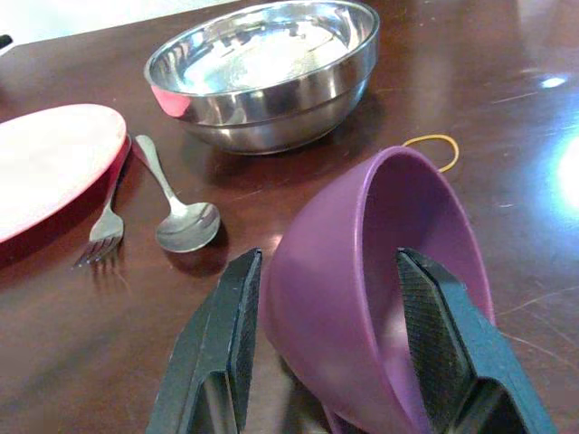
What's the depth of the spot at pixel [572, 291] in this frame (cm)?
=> Roughly 17 centimeters.
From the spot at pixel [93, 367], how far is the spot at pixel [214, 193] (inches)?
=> About 5 inches, straight-line.
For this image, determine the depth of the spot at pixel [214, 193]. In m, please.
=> The camera is 0.27 meters from the spot at pixel [214, 193].
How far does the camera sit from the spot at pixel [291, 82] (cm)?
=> About 22 centimeters.
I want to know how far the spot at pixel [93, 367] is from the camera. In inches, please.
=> Approximately 7 inches.
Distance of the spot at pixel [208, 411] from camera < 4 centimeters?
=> No
